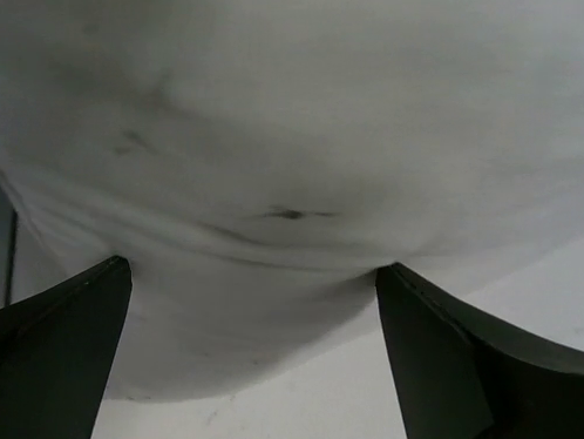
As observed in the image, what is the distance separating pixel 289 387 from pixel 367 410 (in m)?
0.070

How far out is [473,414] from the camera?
81 mm

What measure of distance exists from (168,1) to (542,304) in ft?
1.247

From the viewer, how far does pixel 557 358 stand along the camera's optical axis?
0.247 feet

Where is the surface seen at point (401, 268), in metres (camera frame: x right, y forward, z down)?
(0.032, 0.137, 0.014)

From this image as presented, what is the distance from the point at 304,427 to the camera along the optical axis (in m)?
0.330

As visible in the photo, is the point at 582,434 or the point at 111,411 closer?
the point at 582,434

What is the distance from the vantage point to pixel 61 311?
10.0 cm

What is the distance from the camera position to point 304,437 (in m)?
0.331

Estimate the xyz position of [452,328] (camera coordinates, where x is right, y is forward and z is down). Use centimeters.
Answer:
(3.2, 9.3, 2.2)

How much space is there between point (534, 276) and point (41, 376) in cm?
39.6

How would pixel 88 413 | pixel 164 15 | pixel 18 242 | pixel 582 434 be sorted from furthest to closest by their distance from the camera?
pixel 18 242 → pixel 164 15 → pixel 88 413 → pixel 582 434

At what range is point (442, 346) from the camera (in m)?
0.096

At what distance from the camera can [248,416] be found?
0.313 meters

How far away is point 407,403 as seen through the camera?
0.395 ft

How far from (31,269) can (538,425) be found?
0.264 m

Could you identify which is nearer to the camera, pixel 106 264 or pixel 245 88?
pixel 106 264

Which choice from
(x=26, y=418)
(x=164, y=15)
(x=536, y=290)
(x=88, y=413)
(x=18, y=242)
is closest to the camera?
(x=26, y=418)

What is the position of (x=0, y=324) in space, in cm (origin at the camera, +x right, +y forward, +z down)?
(-5.7, 8.6, 2.0)

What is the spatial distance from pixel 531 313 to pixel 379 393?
0.154 m

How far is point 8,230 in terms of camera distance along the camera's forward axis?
0.249 metres

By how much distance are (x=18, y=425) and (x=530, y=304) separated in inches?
15.86

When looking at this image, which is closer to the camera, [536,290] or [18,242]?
[18,242]
